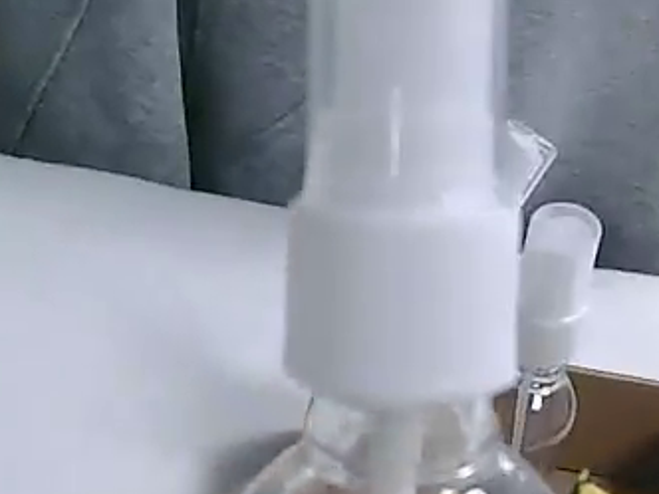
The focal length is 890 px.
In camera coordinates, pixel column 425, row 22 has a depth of 8.0 cm.
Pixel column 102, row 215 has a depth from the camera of 46.2 cm.
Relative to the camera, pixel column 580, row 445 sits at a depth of 35.4 cm.
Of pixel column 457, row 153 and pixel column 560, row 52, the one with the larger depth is pixel column 560, row 52.
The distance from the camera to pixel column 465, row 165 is 8.3 cm.
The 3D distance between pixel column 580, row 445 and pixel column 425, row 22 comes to 30.6 cm.
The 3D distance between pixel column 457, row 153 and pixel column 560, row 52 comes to 40.7 cm.
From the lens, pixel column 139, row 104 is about 50.7 cm away.
